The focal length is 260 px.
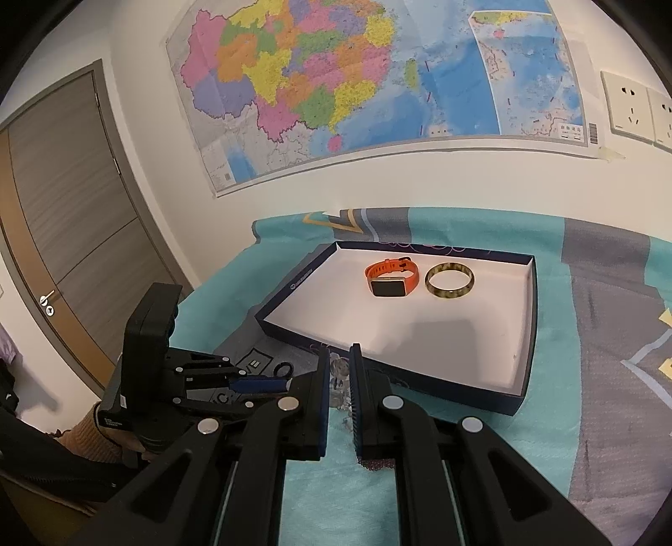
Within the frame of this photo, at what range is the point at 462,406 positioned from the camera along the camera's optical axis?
173 millimetres

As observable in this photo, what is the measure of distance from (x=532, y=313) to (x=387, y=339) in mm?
152

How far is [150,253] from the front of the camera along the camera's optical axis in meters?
1.156

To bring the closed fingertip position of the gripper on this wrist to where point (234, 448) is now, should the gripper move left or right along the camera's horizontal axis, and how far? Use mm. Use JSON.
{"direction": "left", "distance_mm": 32}

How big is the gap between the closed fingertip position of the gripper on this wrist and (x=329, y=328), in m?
0.168

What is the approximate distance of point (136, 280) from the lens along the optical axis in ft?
3.636

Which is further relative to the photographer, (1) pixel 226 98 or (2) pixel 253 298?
(1) pixel 226 98

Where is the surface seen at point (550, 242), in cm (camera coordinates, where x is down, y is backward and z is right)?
(-6.8, -26.9, 30.5)

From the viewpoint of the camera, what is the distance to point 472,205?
1.115 ft

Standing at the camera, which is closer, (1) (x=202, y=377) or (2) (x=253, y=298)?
(1) (x=202, y=377)

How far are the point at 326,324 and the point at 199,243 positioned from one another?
3.295 feet

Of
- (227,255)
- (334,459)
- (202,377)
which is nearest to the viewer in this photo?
(334,459)

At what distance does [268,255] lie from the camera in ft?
1.779

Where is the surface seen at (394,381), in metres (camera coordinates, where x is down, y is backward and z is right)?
(0.079, -0.209, 0.049)

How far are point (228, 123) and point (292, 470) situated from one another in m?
0.694

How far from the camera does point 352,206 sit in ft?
1.562

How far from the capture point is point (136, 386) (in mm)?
125

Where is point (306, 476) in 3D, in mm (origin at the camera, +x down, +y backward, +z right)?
(149, -165, -25)

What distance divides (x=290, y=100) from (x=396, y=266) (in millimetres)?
371

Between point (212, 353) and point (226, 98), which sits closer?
point (212, 353)

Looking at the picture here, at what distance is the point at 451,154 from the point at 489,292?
0.681ft

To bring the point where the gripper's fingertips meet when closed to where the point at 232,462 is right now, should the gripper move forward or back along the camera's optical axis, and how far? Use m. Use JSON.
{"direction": "back", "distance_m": 0.067}

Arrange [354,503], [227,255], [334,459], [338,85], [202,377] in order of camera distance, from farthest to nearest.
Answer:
1. [227,255]
2. [338,85]
3. [202,377]
4. [334,459]
5. [354,503]

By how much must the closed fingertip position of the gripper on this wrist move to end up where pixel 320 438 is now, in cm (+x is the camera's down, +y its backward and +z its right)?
(0.7, 6.3, -0.6)

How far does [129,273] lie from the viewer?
106.7 centimetres

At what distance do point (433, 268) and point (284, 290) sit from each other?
0.200 meters

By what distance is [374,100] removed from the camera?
1.036ft
